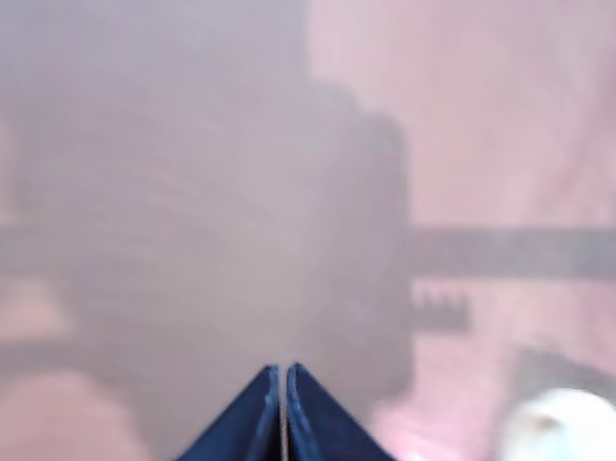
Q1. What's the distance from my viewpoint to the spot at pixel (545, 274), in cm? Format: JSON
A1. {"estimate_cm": 17.4}

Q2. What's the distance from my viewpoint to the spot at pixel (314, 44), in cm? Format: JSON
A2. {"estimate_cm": 17.0}

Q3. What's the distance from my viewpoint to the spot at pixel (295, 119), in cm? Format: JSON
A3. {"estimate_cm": 17.2}

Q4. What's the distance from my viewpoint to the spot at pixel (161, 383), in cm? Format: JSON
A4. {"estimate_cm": 17.6}

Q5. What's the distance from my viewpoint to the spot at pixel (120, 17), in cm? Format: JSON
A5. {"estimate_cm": 17.0}

